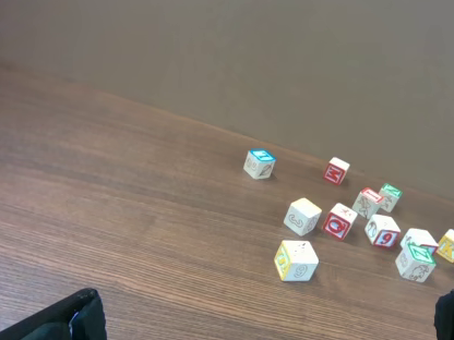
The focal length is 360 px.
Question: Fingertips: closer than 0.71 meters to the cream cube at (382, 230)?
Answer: yes

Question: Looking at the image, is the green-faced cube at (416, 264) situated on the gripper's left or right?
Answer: Right, I think.

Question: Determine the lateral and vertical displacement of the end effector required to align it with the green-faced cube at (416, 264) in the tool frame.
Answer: You'd move 15.8 centimeters to the right and 19.2 centimeters down.

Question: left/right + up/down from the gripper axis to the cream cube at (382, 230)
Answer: To center the cream cube at (382, 230) on the tool axis, the gripper moves 13.0 centimeters to the right and 17.8 centimeters down.

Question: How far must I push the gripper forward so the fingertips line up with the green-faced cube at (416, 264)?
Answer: I'd say 25.3 centimeters.

